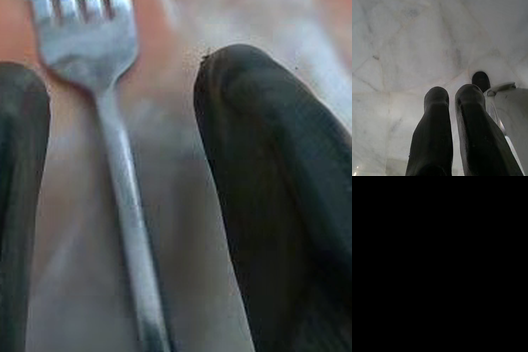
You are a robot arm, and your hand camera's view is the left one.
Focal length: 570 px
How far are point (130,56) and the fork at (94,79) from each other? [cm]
1.0 centimeters
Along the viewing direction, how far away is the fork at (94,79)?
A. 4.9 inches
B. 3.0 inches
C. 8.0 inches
A.
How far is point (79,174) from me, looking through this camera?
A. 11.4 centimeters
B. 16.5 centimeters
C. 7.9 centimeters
A.
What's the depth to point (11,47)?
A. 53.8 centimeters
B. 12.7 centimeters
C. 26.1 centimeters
B.
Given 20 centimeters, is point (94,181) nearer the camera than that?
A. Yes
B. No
A.
